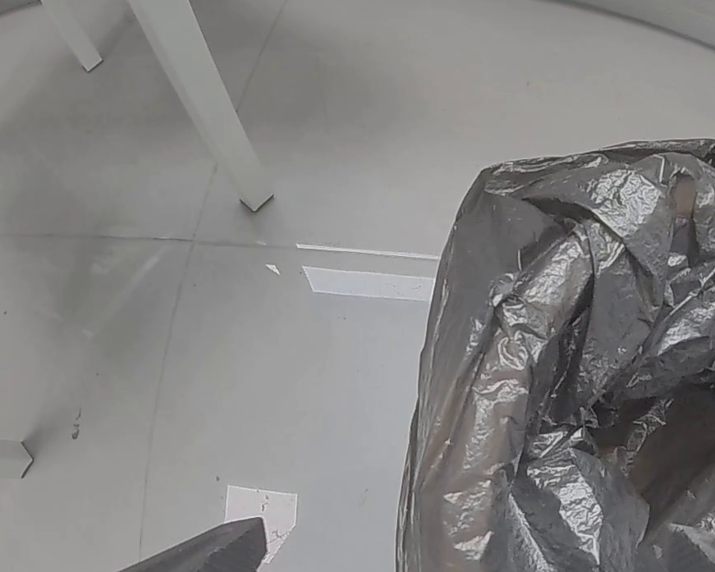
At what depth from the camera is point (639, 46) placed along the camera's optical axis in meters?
0.490

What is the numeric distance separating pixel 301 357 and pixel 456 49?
0.411 metres

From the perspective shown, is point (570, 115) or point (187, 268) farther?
point (570, 115)

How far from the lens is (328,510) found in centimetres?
30.8

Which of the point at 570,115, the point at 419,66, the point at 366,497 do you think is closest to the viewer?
the point at 366,497

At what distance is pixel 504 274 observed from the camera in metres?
0.098

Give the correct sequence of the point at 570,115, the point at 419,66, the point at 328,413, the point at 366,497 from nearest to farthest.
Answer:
1. the point at 366,497
2. the point at 328,413
3. the point at 570,115
4. the point at 419,66

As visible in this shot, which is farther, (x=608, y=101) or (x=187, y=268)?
(x=608, y=101)

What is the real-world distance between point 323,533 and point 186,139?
1.355 ft

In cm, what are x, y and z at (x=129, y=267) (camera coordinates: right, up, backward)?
(-22.2, 2.1, -40.1)

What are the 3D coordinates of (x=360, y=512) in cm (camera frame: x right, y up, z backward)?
(-0.3, -17.4, -30.5)

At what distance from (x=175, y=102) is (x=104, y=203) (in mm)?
144

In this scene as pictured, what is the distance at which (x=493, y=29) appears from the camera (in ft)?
1.647

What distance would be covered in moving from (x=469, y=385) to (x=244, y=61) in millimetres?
534

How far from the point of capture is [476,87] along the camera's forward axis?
0.459 meters

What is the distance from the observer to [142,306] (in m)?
0.384

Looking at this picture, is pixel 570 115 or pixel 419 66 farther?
pixel 419 66

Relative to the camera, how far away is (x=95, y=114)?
49.1cm

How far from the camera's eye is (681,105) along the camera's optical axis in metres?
0.444

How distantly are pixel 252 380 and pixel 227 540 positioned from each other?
27.5cm

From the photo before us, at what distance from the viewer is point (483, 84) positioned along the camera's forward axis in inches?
18.12

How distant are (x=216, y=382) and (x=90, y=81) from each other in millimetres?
463

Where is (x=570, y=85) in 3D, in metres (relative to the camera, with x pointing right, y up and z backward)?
(0.250, 0.255, -0.457)
